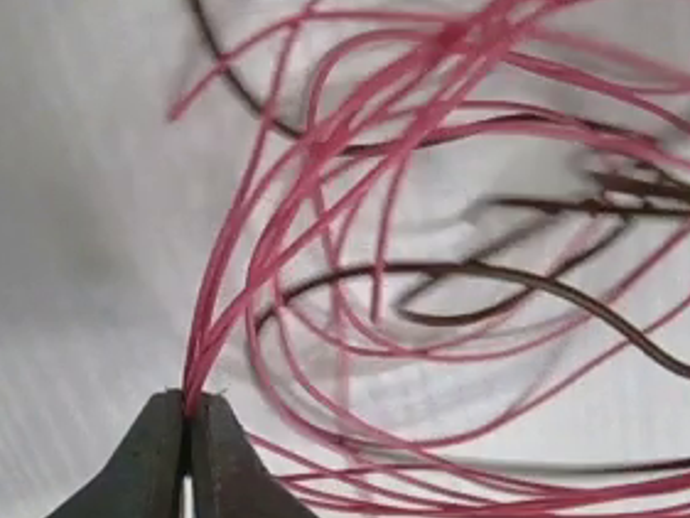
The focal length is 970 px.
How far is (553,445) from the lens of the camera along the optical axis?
20.3 centimetres

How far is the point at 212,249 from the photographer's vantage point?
157mm

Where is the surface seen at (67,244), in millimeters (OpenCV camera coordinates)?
(-45, -2, 149)

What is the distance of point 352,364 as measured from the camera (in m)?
0.17

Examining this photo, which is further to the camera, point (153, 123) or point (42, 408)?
point (42, 408)

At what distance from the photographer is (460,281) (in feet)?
0.56

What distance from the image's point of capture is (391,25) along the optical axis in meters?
0.15

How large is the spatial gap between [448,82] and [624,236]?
48 millimetres

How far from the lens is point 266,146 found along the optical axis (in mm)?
150

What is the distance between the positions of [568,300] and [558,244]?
11 millimetres

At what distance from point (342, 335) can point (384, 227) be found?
0.072ft

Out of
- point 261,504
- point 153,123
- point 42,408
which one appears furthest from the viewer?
point 42,408

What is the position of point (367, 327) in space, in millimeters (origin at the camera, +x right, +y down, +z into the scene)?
(3, 12, 171)

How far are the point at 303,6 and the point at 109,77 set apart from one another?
3.0cm

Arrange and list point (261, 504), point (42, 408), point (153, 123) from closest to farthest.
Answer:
point (261, 504) < point (153, 123) < point (42, 408)

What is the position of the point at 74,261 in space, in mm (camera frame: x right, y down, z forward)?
(-44, 0, 151)

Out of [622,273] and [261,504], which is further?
[622,273]

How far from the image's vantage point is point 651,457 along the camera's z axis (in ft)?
0.71

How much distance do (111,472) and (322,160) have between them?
66mm

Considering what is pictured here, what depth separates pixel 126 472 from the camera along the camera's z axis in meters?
0.10

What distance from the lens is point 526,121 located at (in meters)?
0.16

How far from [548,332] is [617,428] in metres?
0.04

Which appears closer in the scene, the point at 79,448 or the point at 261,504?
the point at 261,504
